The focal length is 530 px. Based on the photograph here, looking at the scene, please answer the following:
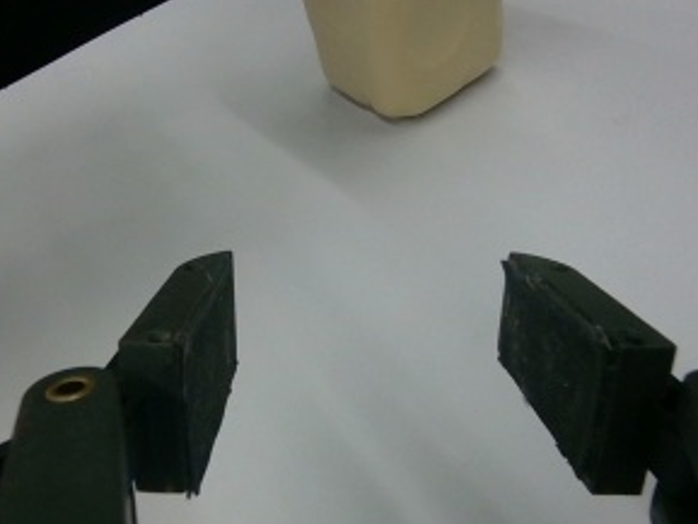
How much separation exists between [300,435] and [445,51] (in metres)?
0.18

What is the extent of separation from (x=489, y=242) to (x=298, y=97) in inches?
6.21

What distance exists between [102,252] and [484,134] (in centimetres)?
19.8

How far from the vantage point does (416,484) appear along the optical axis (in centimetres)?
16.1

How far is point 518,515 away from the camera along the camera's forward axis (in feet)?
0.49

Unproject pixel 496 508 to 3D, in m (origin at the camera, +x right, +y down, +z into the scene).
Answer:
(0.042, 0.071, 0.153)

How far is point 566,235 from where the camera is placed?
0.689 feet

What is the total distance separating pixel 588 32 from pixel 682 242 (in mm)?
154

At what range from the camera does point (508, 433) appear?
166 mm

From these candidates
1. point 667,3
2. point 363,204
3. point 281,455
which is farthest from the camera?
point 667,3

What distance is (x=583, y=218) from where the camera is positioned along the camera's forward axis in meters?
0.21

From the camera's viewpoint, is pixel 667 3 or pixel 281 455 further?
pixel 667 3

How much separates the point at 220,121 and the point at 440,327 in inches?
7.64

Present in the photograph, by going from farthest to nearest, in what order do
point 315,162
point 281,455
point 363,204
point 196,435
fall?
point 315,162 > point 363,204 > point 281,455 > point 196,435

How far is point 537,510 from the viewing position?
0.494 feet

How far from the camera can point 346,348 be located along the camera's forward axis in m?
0.20

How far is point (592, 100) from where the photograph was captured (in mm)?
258

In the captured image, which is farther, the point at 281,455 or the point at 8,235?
the point at 8,235

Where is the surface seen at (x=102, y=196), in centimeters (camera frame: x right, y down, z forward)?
(-13.9, -3.7, 28.9)

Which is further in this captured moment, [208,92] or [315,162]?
[208,92]

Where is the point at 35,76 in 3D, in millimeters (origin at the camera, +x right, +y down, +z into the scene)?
(-255, -151, 410)

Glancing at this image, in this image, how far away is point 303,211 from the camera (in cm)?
24.9

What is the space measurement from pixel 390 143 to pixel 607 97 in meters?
0.11
